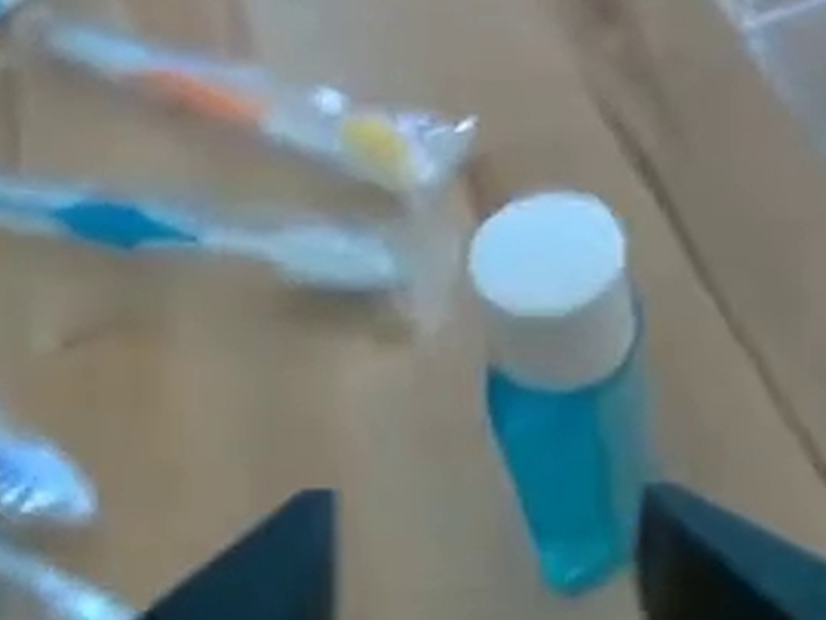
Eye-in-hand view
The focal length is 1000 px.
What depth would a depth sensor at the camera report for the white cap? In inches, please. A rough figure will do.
Roughly 5 inches.
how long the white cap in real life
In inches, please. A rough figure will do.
Roughly 1 inch.
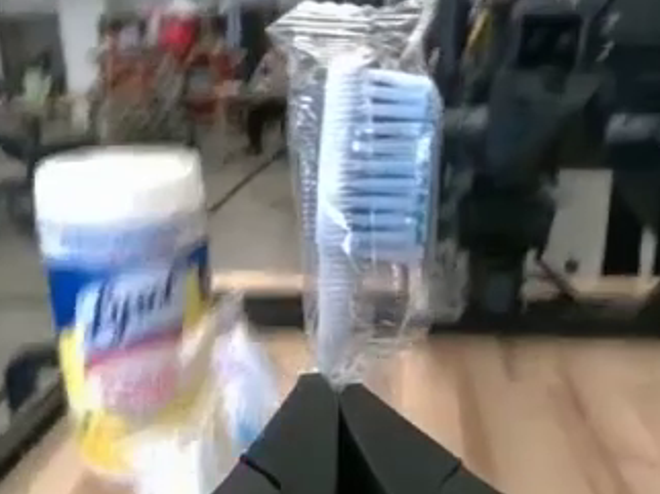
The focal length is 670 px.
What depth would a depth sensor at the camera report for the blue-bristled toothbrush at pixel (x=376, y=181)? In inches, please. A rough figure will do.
Roughly 4 inches.
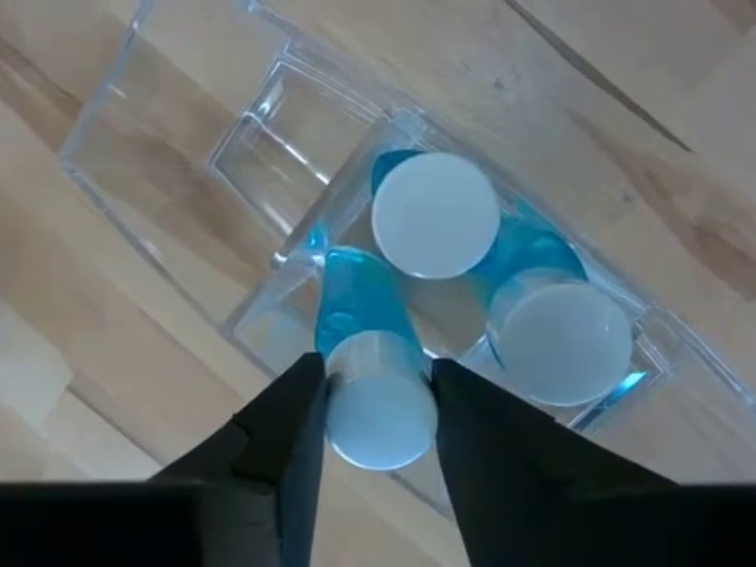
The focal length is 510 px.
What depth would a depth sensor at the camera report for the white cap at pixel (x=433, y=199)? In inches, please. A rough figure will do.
Roughly 5 inches.
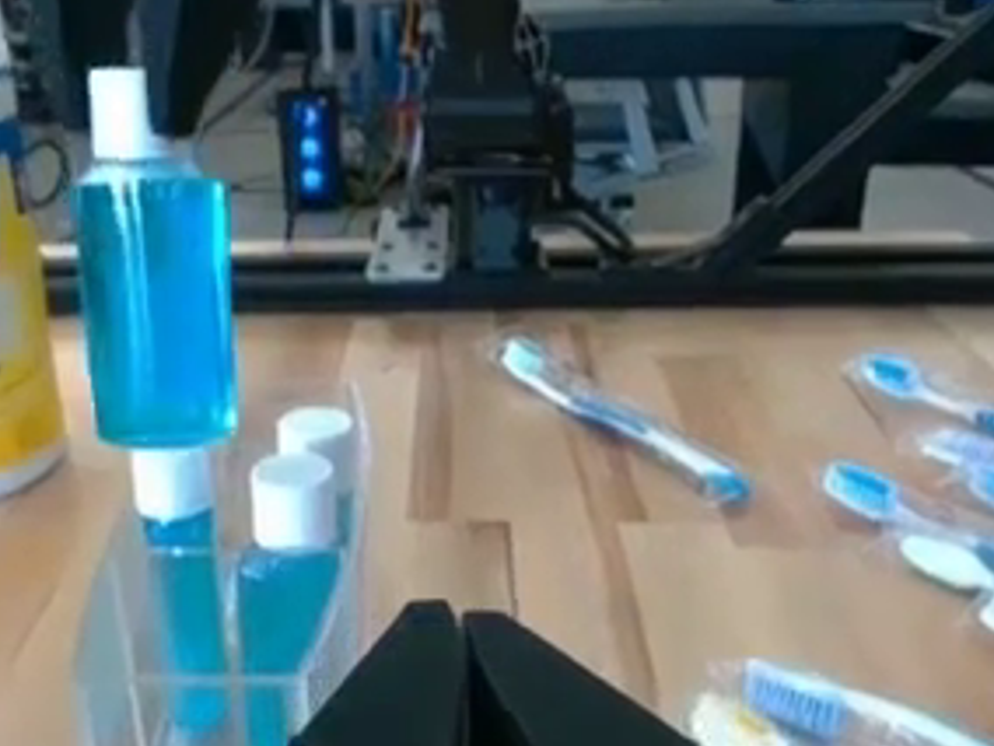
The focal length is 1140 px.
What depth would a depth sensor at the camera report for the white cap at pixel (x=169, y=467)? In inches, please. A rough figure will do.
Roughly 12 inches.
